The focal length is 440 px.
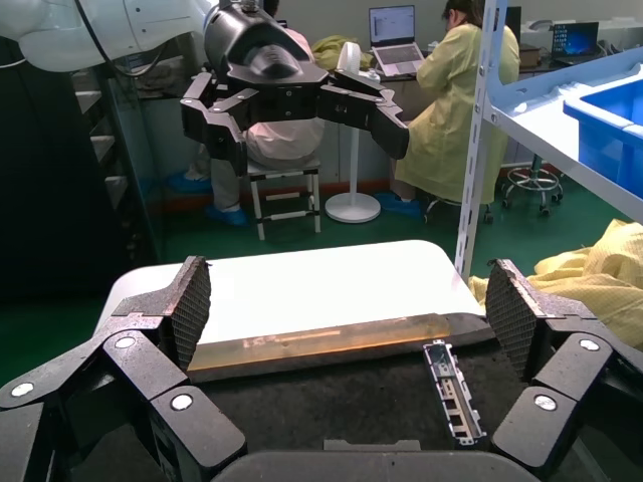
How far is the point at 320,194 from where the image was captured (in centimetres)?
278.6

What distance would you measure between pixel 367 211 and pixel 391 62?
85.2cm

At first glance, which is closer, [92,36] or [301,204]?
[92,36]

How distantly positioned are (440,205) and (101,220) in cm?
184.4

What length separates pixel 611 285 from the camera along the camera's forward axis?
614mm

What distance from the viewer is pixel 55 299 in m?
2.057

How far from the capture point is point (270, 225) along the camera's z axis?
8.249ft

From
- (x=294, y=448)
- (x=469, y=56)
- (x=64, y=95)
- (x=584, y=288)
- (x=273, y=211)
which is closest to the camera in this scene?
(x=294, y=448)

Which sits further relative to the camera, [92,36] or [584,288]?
[584,288]

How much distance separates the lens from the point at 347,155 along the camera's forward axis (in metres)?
2.675

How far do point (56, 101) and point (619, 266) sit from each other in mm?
1739

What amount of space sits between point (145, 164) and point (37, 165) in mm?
480

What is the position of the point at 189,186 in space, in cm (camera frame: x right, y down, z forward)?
(-77.0, -31.9, 256.4)

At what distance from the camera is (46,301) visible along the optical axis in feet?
6.723

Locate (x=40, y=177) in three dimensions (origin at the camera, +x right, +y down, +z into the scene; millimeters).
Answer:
(-1082, -246, 1688)

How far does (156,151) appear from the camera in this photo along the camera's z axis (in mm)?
2449

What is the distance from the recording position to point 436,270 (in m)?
0.745

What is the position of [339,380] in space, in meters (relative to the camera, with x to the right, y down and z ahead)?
(0.021, 0.167, 0.524)

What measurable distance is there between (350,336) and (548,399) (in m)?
0.507

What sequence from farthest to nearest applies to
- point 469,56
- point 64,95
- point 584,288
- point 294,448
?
1. point 469,56
2. point 64,95
3. point 584,288
4. point 294,448

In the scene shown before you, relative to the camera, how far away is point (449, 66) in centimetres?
181.1

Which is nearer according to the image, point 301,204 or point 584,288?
point 584,288

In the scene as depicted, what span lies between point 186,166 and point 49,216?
89.5 cm
